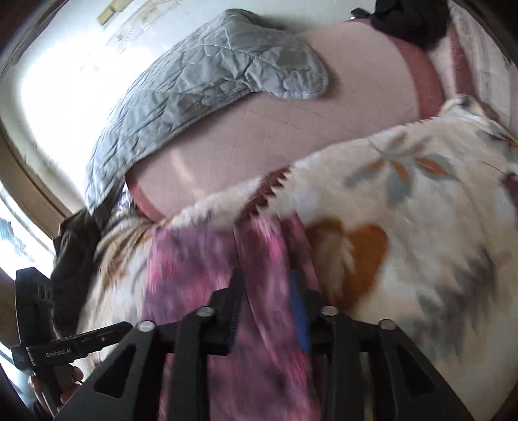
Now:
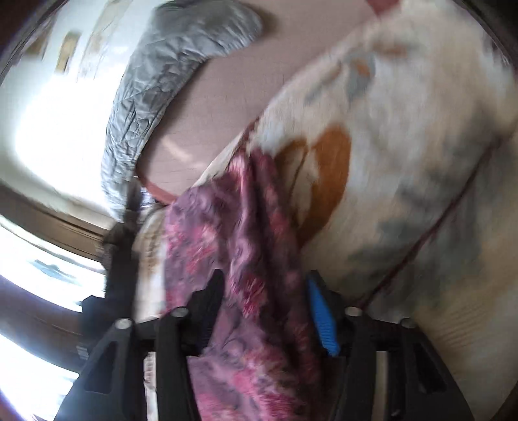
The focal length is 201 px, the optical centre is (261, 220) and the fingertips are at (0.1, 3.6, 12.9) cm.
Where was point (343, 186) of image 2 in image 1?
[373, 280]
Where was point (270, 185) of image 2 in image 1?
[311, 261]
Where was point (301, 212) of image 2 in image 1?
[332, 293]
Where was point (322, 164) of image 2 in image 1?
[358, 256]
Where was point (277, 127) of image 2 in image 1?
[309, 195]
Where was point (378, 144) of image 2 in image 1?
[410, 254]
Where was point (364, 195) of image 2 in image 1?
[391, 293]
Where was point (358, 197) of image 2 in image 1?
[386, 293]
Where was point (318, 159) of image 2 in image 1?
[354, 250]
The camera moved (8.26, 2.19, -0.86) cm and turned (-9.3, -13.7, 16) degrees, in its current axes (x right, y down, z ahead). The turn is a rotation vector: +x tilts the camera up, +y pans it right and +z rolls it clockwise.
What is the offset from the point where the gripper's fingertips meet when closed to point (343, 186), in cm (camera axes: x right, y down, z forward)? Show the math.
Match in image 1: (373, 280)
Lens distortion: too large to triangulate
Depth by eye ~ 13.4 cm
Right of the camera ~ 5.9 cm
Down from the camera ~ -2.5 cm
From the fingertips = (right, down, depth) - fingertips = (5.9, -2.5, 13.4) - (0.1, 3.6, 12.9) = (5.8, -6.1, 0.5) cm
Would the fingertips close on that exact spot? no
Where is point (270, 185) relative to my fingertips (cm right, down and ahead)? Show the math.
Match in image 1: (311, 261)
Lens distortion: small
With the camera's turn undone = (311, 261) rotated by (9.3, 13.7, -16) degrees = (371, 207)
Parallax in x = 371 - 270 = 101 px
Pixels from centre = 371 - 261 = 110 px
Depth = (focal length * move right - pixels from centre * move ahead) / parallax = (201 * 8.26 - 110 * (-0.86)) / 101 = (1660.26 - (-94.6)) / 101 = 1754.86 / 101 = 17.4 cm
Right of the camera = (x - centre x) * depth / focal length = (270 - 261) * 17.4 / 201 = 0.8 cm
Down from the camera = (y - centre y) * depth / focal length = (185 - 220) * 17.4 / 201 = -3.0 cm
From the fingertips = (right, down, depth) - fingertips = (0.8, -3.0, 17.4) - (0.1, 3.6, 12.9) = (0.7, -6.6, 4.5) cm
Would the fingertips close on that exact spot? no
